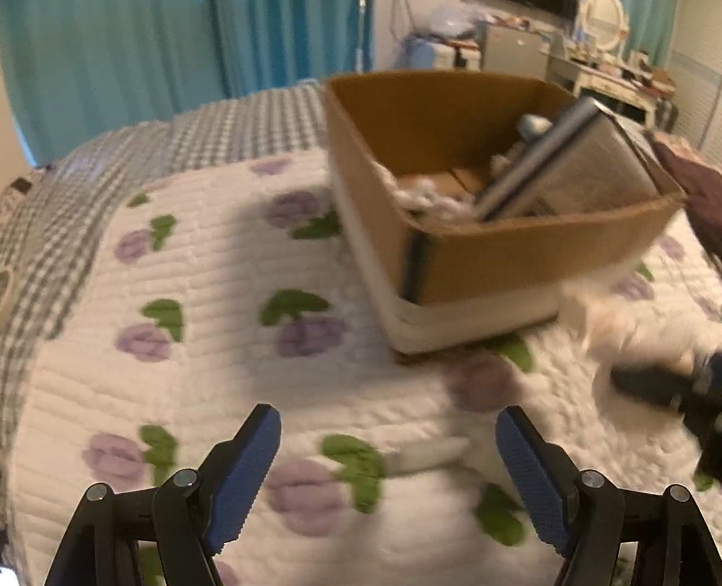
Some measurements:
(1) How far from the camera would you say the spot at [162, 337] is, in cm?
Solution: 22 centimetres
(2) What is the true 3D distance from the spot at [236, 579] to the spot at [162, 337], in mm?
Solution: 177 millimetres
